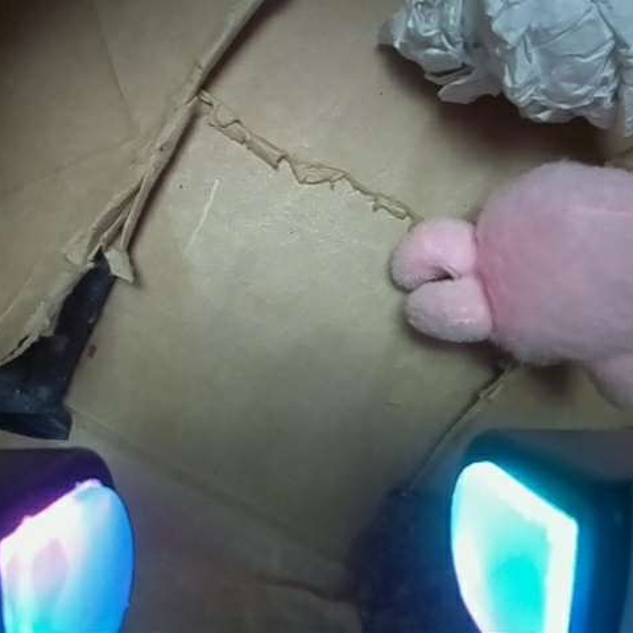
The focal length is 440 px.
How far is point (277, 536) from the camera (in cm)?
12.5
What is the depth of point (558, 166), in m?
0.084
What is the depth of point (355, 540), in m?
0.124
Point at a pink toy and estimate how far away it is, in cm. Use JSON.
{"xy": [576, 269], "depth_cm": 7.7}
